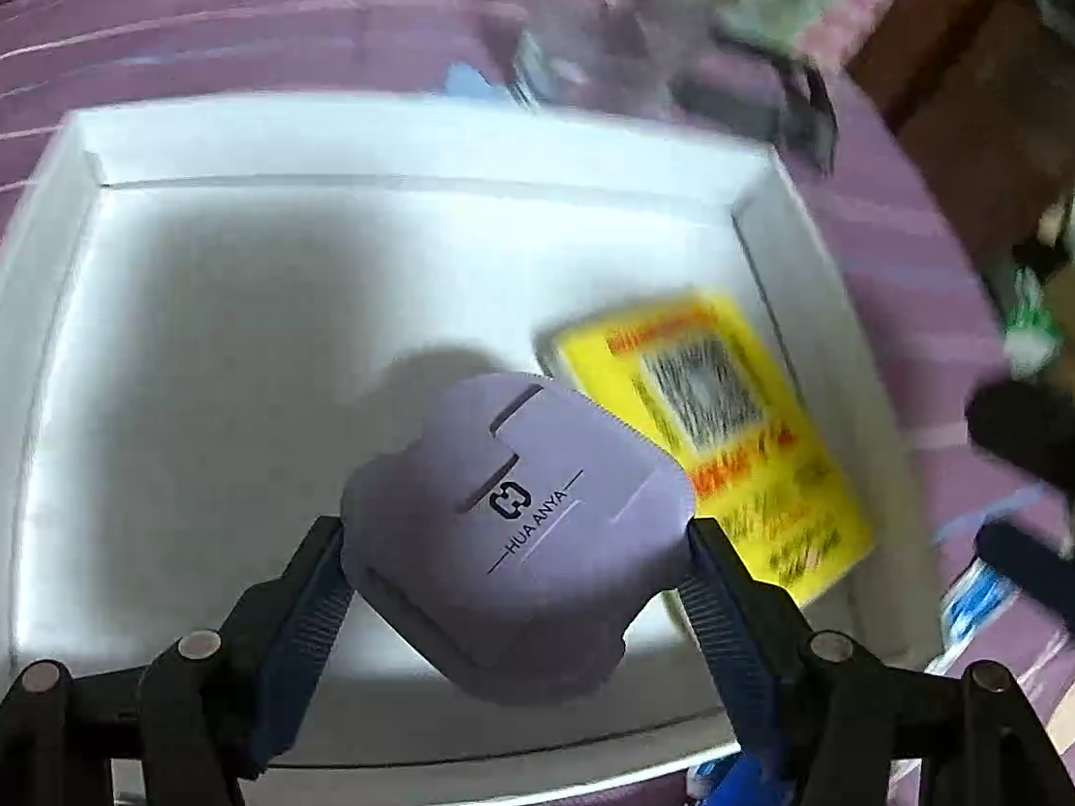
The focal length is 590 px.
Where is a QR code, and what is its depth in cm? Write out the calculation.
Pixel: (712, 402)
Endpoints: (677, 344), (734, 437)
Span in the image = √((734 − 677)² + (437 − 344)²) = 109 px
Real span ≈ 3.3 cm
Depth = focal length × real span ÷ span in the image = 590 × 3.3 ÷ 109 = 17.9 cm
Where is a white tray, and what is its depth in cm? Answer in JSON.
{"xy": [228, 302], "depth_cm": 17.4}
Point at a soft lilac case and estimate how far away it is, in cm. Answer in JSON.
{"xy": [524, 528], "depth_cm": 11.0}
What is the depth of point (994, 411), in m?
0.090
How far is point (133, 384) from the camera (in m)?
0.154
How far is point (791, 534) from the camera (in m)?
0.153
